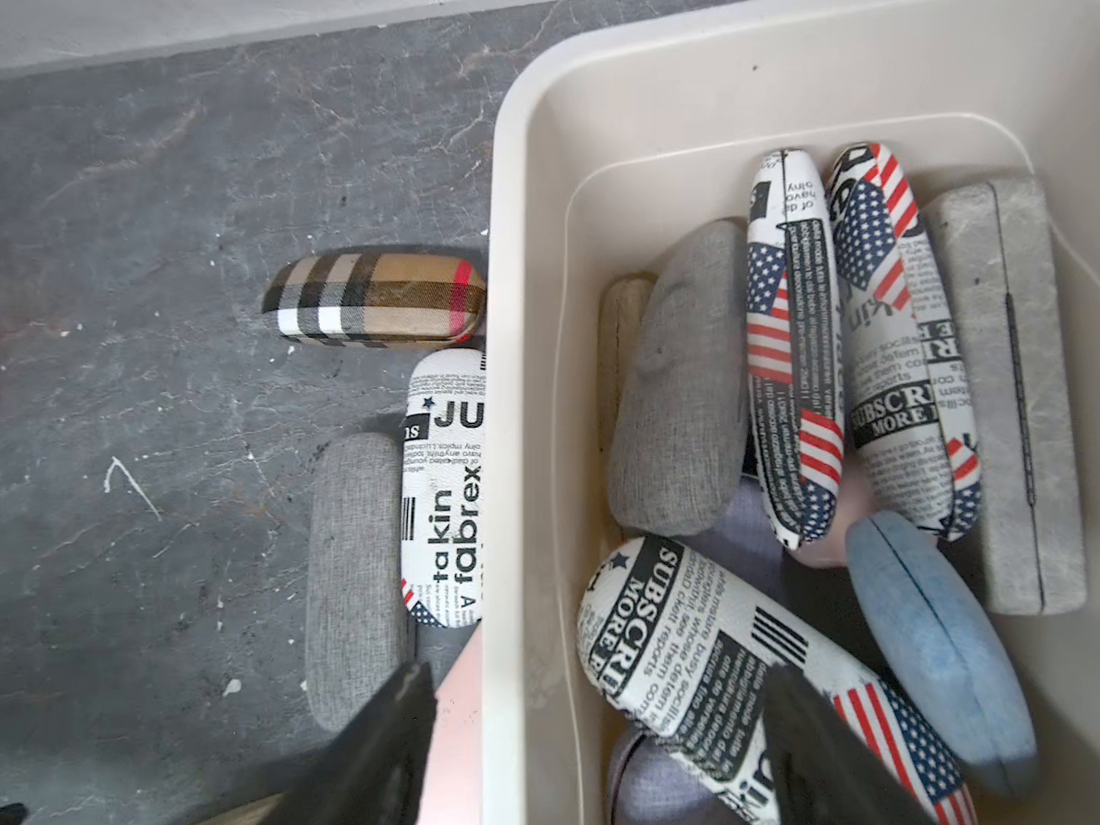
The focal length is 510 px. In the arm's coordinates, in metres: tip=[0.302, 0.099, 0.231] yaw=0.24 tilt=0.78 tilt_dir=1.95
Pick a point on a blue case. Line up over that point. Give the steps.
Blue case: pixel (930, 649)
Spot straight below the gripper: (641, 635)
Gap right in the image ≈ 0.090 m
Gap up in the image ≈ -0.001 m
Image right, in the arm's axes = (cos(yaw), sin(yaw)) = (cos(0.24), sin(0.24)) = (0.971, 0.238)
Image up, in the arm's axes = (-sin(yaw), cos(yaw)) = (-0.238, 0.971)
Move = gap right * image right + gap up * image up = 0.090 * (0.971, 0.238) + (-0.001) * (-0.238, 0.971) = (0.088, 0.020) m
Target = tip + move = (0.302, 0.099) + (0.088, 0.020) = (0.390, 0.119) m
Length of the move = sqrt(0.088^2 + 0.020^2) = 0.090 m
Already lined up (within 0.02 m)? 0.090 >= 0.02, so no
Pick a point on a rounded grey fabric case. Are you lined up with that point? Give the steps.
Rounded grey fabric case: pixel (680, 390)
Spot straight below the gripper: (641, 635)
Gap right in the image ≈ 0.016 m
Gap up in the image ≈ 0.087 m
Image right, in the arm's axes = (cos(yaw), sin(yaw)) = (cos(0.24), sin(0.24)) = (0.971, 0.238)
Image up, in the arm's axes = (-sin(yaw), cos(yaw)) = (-0.238, 0.971)
Move = gap right * image right + gap up * image up = 0.016 * (0.971, 0.238) + 0.087 * (-0.238, 0.971) = (-0.005, 0.088) m
Target = tip + move = (0.302, 0.099) + (-0.005, 0.088) = (0.297, 0.187) m
Length of the move = sqrt((-0.005)^2 + 0.088^2) = 0.088 m
Lined up (within 0.02 m)? 0.088 >= 0.02, so no
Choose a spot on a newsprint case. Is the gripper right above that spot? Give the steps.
Newsprint case: pixel (709, 665)
Spot straight below the gripper: (641, 635)
Gap right in the image ≈ 0.023 m
Gap up in the image ≈ -0.009 m
Image right, in the arm's axes = (cos(yaw), sin(yaw)) = (cos(0.24), sin(0.24)) = (0.971, 0.238)
Image up, in the arm's axes = (-sin(yaw), cos(yaw)) = (-0.238, 0.971)
Move = gap right * image right + gap up * image up = 0.023 * (0.971, 0.238) + (-0.009) * (-0.238, 0.971) = (0.024, -0.003) m
Target = tip + move = (0.302, 0.099) + (0.024, -0.003) = (0.326, 0.096) m
Length of the move = sqrt(0.024^2 + (-0.003)^2) = 0.024 m
Lined up (within 0.02 m)? 0.024 >= 0.02, so no
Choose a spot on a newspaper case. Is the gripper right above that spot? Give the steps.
Newspaper case: pixel (449, 493)
Spot straight below the gripper: (641, 635)
Gap right in the image ≈ -0.121 m
Gap up in the image ≈ 0.061 m
Image right, in the arm's axes = (cos(yaw), sin(yaw)) = (cos(0.24), sin(0.24)) = (0.971, 0.238)
Image up, in the arm's axes = (-sin(yaw), cos(yaw)) = (-0.238, 0.971)
Move = gap right * image right + gap up * image up = -0.121 * (0.971, 0.238) + 0.061 * (-0.238, 0.971) = (-0.132, 0.030) m
Target = tip + move = (0.302, 0.099) + (-0.132, 0.030) = (0.170, 0.129) m
Length of the move = sqrt((-0.132)^2 + 0.030^2) = 0.135 m
Lined up (within 0.02 m)? 0.135 >= 0.02, so no
